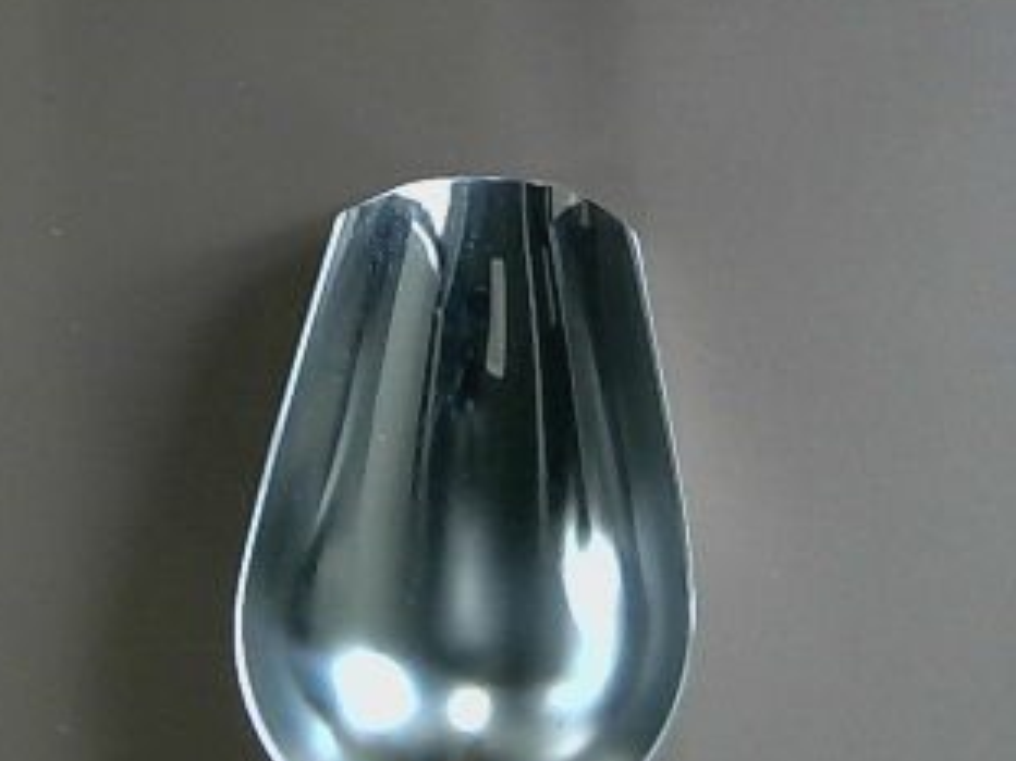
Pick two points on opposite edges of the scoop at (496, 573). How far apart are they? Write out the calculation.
True span ≈ 9.7 cm
Edges: (243, 573), (690, 573)
Span in the image = 690 − 243 = 447 px
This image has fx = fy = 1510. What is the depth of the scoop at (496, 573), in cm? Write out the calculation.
Distance from the camera = focal length × true span / span in the image = 1510 × 9.7 / 447 = 32.8 cm
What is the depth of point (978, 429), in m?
0.35
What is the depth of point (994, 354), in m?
0.36
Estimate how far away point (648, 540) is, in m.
0.33
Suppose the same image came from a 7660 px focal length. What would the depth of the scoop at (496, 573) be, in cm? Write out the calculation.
Distance from the camera = focal length × true span / span in the image = 7660 × 9.7 / 447 = 166.2 cm
